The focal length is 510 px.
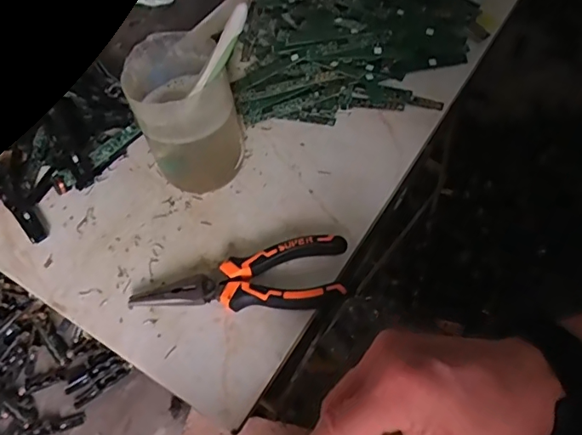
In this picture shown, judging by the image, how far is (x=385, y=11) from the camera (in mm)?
485

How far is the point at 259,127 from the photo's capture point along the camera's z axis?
1.530ft

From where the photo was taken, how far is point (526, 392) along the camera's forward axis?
0.236 m

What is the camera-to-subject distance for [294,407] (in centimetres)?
73.0

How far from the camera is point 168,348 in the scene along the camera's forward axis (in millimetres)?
349

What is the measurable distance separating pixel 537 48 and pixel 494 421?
0.837 m

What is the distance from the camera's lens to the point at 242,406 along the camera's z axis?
0.325 m

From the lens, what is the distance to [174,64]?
396 mm

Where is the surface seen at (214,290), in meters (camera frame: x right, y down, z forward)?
(-0.054, 0.052, 0.362)

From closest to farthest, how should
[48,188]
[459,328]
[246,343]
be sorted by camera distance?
[246,343] < [48,188] < [459,328]

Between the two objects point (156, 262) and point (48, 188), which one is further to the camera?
point (48, 188)

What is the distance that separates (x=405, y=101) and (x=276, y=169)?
13.9 centimetres

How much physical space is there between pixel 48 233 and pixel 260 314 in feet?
0.631

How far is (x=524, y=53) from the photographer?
87.5 centimetres

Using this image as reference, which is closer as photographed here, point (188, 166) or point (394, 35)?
point (188, 166)

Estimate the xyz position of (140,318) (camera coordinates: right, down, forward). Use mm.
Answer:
(-108, 72, 365)

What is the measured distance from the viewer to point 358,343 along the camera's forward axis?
77.4cm

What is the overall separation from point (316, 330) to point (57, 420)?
57.6cm

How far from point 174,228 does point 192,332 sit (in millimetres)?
92

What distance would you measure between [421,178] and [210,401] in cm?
54.4

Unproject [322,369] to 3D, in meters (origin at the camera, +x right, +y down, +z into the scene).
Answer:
(0.048, 0.227, 0.762)

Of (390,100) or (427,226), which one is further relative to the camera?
(427,226)

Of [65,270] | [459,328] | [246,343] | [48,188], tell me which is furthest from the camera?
[459,328]
